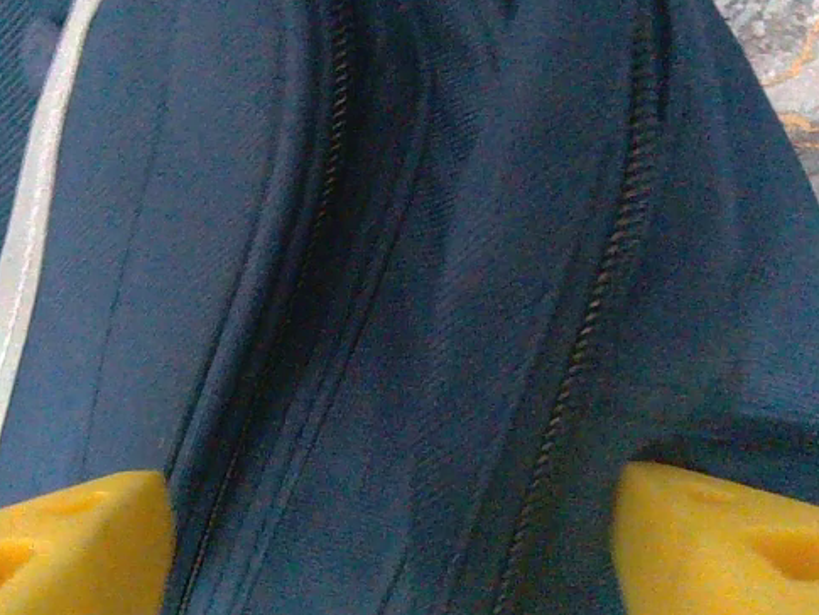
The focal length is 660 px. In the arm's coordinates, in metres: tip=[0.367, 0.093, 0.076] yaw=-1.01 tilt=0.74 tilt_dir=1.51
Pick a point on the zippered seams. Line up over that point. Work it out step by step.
Zippered seams: pixel (583, 350)
Where the gripper would land: (396, 495)
Error right in the image: about 0.027 m
Error up in the image: about 0.023 m
Image right, in the arm's axes = (cos(yaw), sin(yaw)) = (cos(-1.01), sin(-1.01)) = (0.532, -0.847)
Image up, in the arm's axes = (-sin(yaw), cos(yaw)) = (0.847, 0.532)
Move = error right * image right + error up * image up = 0.027 * (0.532, -0.847) + 0.023 * (0.847, 0.532) = (0.034, -0.011) m
Target = tip + move = (0.367, 0.093) + (0.034, -0.011) = (0.401, 0.082) m
Length of the move = sqrt(0.034^2 + (-0.011)^2) = 0.036 m
Lined up already (within 0.02 m)? 0.036 >= 0.02, so no
